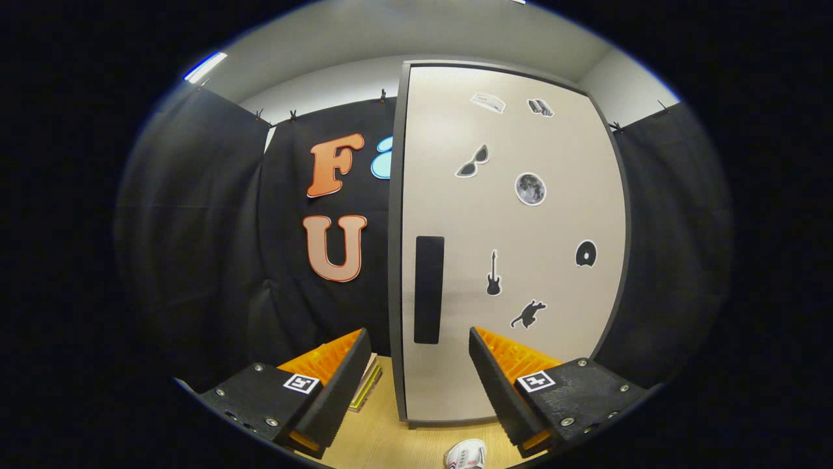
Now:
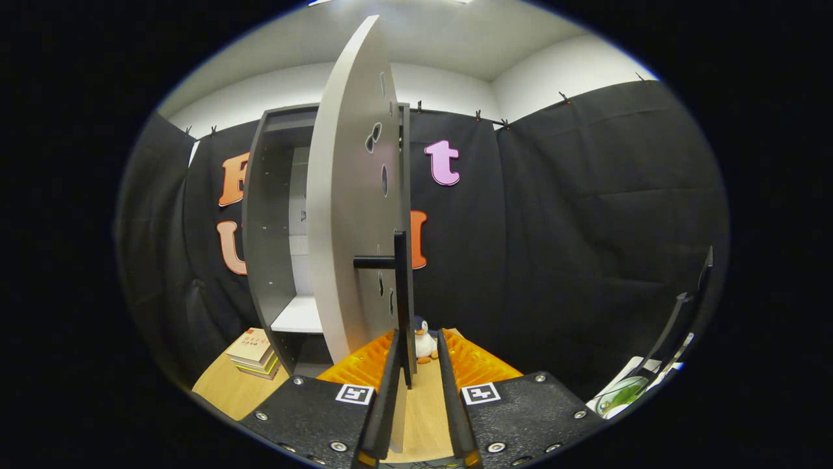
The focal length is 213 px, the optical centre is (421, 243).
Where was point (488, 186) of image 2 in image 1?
hidden
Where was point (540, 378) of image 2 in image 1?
on the gripper
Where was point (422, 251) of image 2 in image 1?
hidden
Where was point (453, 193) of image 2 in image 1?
hidden
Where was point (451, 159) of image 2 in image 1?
hidden
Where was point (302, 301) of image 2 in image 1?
hidden
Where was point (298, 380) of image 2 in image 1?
on the gripper
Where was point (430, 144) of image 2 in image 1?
hidden
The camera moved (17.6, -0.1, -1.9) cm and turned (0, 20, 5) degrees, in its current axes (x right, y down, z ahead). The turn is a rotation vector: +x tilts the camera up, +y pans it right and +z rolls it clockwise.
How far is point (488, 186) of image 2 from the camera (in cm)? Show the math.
Same point in image 1: hidden, so can't triangulate
Depth ≈ 113.7 cm
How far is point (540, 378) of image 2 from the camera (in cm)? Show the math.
Same point in image 1: it moves with the camera, so can't triangulate
Depth ≈ 6.4 cm
